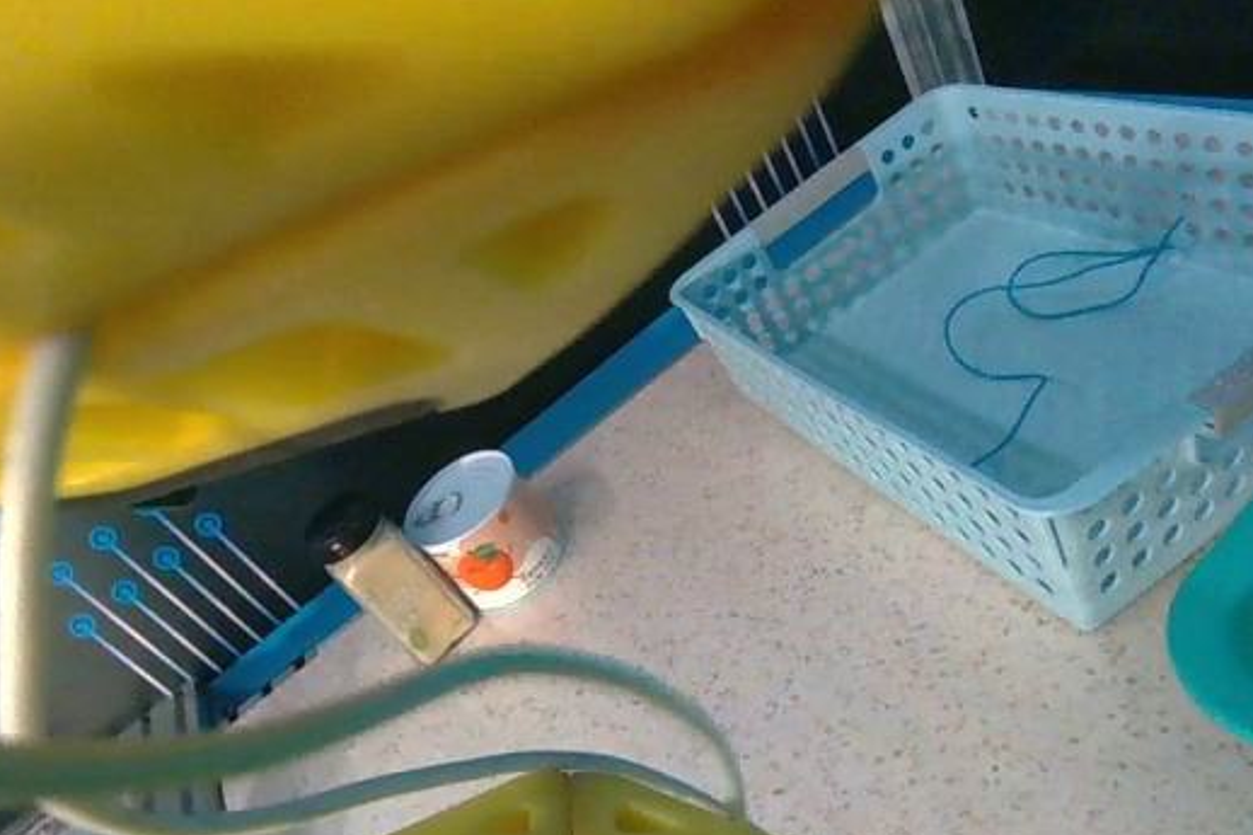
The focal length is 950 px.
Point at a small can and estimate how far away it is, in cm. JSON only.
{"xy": [477, 516], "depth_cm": 52.7}
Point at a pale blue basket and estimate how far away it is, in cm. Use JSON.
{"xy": [1128, 456], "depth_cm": 30.5}
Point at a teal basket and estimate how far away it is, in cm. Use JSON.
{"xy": [1251, 608], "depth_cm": 23.4}
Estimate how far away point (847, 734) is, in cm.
38.4
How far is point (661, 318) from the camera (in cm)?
71.9
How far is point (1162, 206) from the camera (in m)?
0.454
